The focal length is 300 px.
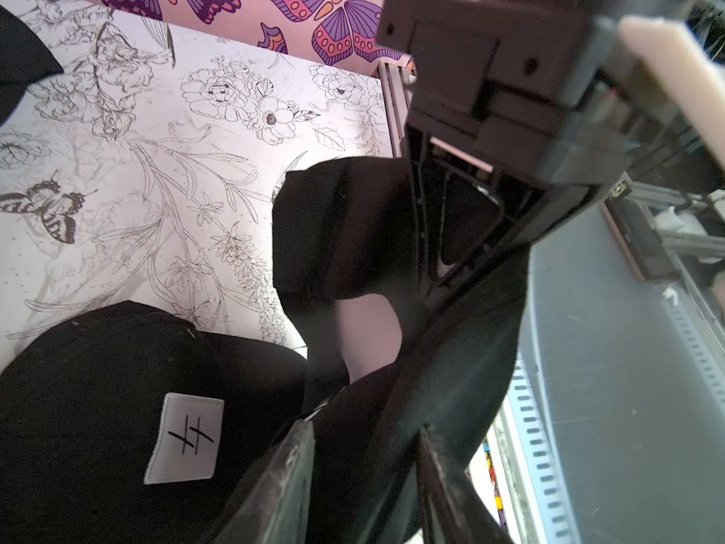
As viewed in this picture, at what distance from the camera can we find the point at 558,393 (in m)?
0.386

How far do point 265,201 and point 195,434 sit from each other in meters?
0.255

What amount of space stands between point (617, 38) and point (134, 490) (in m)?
0.286

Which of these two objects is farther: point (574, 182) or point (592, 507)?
point (592, 507)

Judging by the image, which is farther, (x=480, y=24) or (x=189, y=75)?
(x=189, y=75)

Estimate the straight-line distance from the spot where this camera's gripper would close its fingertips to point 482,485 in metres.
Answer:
0.296

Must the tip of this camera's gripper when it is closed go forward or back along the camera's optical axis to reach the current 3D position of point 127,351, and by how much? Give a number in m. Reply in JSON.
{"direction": "forward", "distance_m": 0.121}

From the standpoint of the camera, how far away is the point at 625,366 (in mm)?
437

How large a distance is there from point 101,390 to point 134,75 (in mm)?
416

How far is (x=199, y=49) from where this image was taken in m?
0.474

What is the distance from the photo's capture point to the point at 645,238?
55.8 centimetres

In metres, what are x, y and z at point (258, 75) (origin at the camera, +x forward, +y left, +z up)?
(0.486, 0.167, 0.296)

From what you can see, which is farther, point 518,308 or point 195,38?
point 195,38

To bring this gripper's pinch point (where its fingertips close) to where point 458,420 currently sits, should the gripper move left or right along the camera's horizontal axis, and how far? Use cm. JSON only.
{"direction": "right", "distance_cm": 2.9}

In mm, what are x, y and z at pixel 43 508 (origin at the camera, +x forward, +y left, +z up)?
(174, 177, -123)

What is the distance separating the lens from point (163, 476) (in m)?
0.198

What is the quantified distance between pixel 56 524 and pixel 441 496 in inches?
9.08

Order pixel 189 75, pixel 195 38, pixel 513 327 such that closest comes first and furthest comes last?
pixel 513 327 → pixel 189 75 → pixel 195 38

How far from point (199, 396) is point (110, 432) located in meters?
0.052

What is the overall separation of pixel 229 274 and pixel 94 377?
0.489 ft

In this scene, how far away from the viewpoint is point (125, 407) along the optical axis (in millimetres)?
199

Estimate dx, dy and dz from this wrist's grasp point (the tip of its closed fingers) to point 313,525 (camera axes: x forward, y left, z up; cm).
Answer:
(-1.4, 1.4, -1.4)

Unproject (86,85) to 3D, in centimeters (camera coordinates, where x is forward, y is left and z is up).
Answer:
(38.6, 35.0, 22.2)

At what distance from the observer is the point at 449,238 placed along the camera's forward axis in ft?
0.443

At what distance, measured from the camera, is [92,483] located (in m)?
0.182

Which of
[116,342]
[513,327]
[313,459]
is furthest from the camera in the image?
[116,342]

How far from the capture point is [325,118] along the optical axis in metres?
0.489
